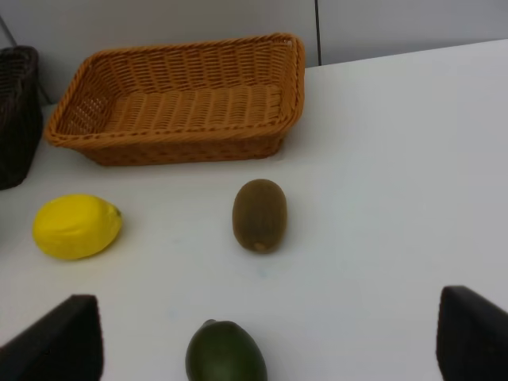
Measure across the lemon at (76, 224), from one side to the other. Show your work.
Real span ≈ 6.3 cm
Opposite edges: (76, 194), (76, 259)
Span in pixels = 259 − 194 = 65 px
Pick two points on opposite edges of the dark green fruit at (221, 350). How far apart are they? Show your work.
Real span ≈ 5.3 cm
Opposite edges: (187, 350), (259, 350)
Span in pixels = 259 − 187 = 72 px
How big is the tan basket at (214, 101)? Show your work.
Real span ≈ 29.3 cm
Opposite edges: (52, 115), (303, 92)
Span in pixels = √((303 − 52)² + (115 − 92)²) = 252 px
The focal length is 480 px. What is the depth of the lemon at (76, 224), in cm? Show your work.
Depth = focal length × real span ÷ span in pixels = 480 × 6.3 ÷ 65 = 46.5 cm
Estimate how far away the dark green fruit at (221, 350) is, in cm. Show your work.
Depth = focal length × real span ÷ span in pixels = 480 × 5.3 ÷ 72 = 35.3 cm
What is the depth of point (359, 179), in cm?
50.7
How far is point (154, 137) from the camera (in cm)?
50.1
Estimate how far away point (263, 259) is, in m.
0.46
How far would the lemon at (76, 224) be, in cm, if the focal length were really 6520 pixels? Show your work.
Depth = focal length × real span ÷ span in pixels = 6520 × 6.3 ÷ 65 = 631.9 cm
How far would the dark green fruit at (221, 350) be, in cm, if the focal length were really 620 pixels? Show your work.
Depth = focal length × real span ÷ span in pixels = 620 × 5.3 ÷ 72 = 45.6 cm
